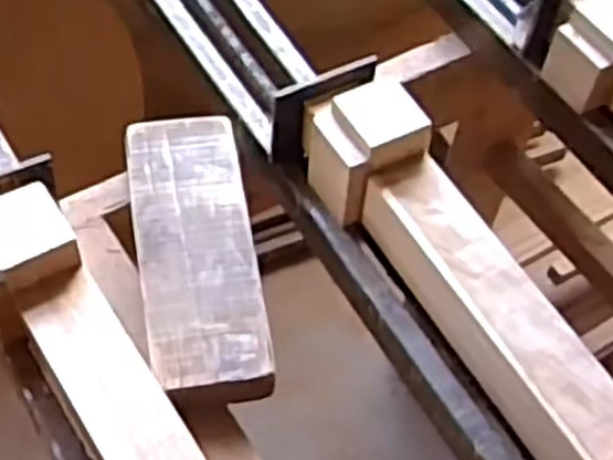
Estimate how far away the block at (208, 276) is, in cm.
85.0
